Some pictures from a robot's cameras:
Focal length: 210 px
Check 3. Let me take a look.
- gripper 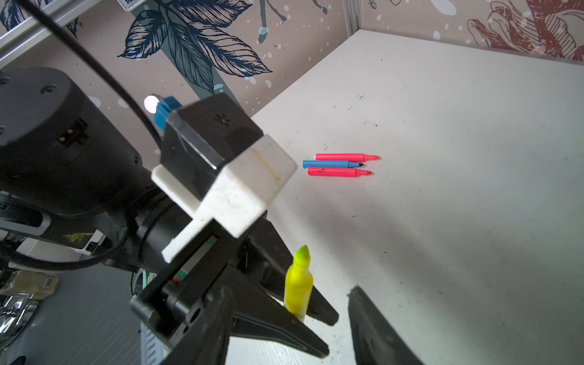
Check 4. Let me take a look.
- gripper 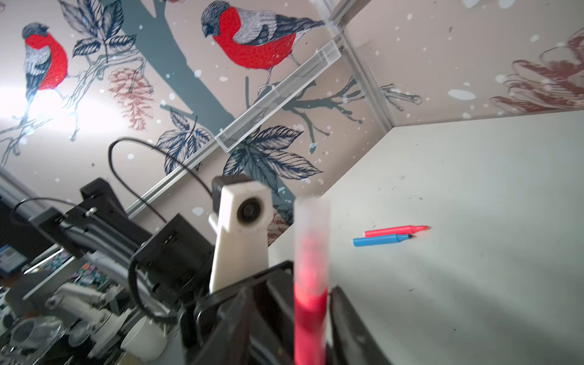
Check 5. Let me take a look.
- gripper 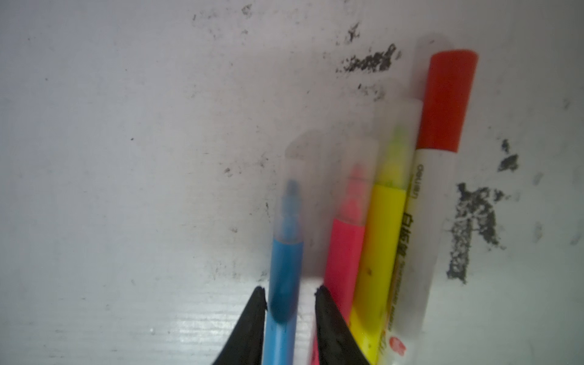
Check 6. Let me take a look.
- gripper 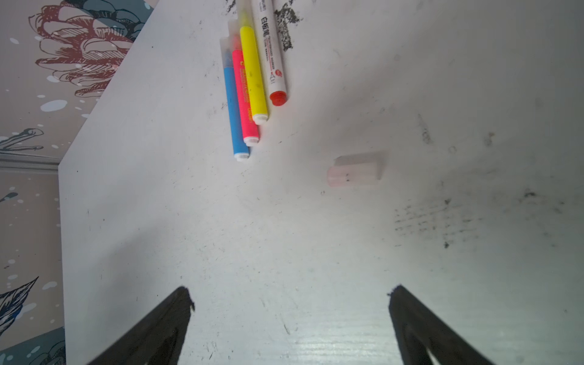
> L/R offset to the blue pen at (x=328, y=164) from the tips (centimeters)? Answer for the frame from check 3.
Right by 7.7 cm.
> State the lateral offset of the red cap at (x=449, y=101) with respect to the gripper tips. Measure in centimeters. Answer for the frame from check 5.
Right by 6.6 cm.
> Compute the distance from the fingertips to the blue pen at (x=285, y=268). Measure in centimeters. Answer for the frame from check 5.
Roughly 1.2 cm.
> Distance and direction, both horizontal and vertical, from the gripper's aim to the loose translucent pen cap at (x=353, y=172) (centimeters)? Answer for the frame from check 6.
Right by 4.9 cm, up by 2.2 cm.
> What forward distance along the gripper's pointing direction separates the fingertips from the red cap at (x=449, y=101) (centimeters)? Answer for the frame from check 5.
Roughly 2.6 cm.
